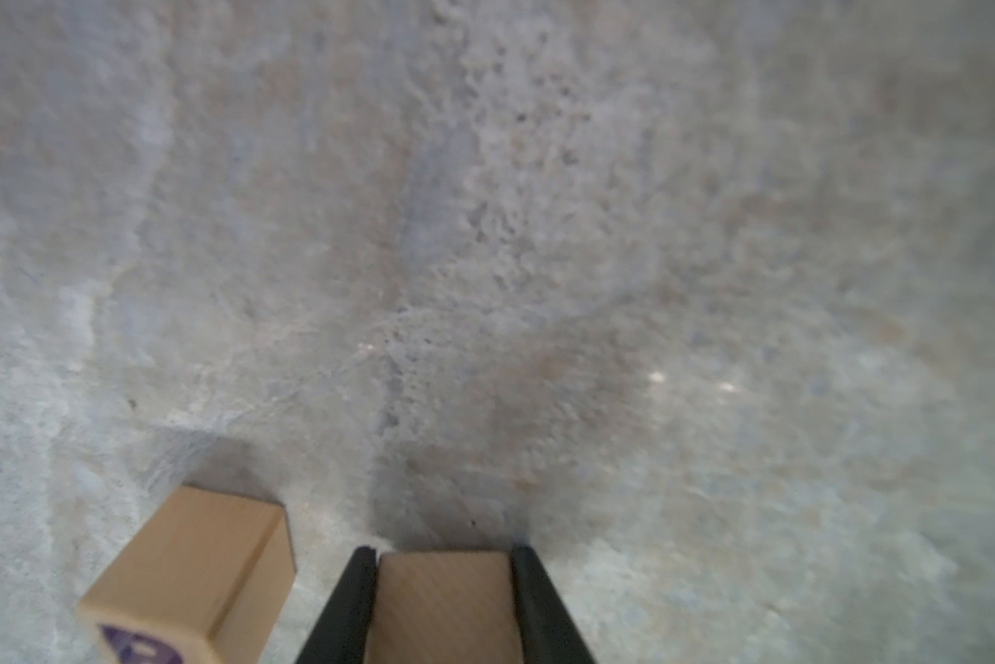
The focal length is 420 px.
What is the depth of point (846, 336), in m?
0.062
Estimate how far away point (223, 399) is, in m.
0.090
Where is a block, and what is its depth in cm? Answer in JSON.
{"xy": [180, 608], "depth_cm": 8.2}
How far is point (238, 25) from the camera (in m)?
0.057
